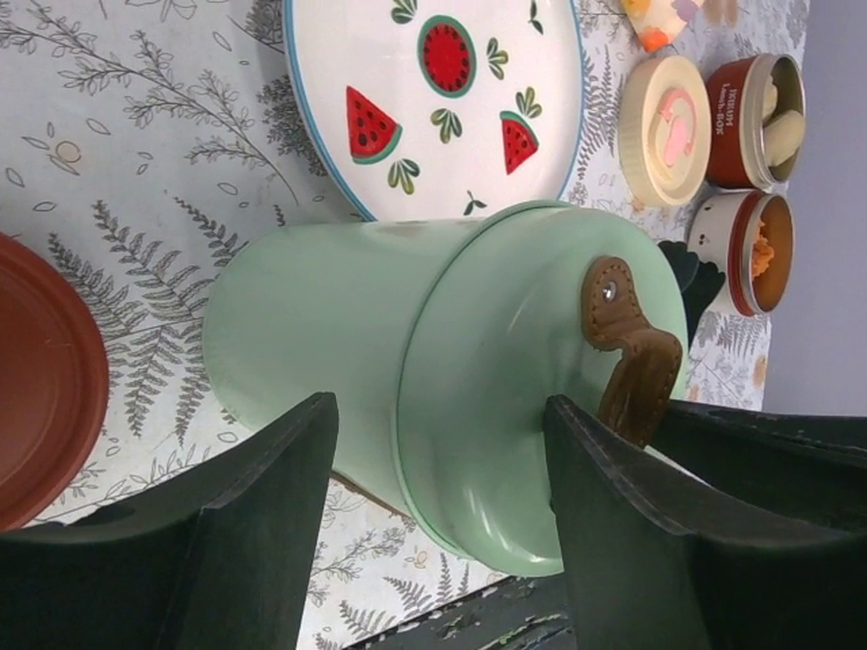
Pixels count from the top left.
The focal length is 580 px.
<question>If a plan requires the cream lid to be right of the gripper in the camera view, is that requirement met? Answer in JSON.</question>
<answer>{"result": "yes"}</answer>
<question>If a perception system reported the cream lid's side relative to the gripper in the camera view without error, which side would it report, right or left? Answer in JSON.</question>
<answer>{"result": "right"}</answer>
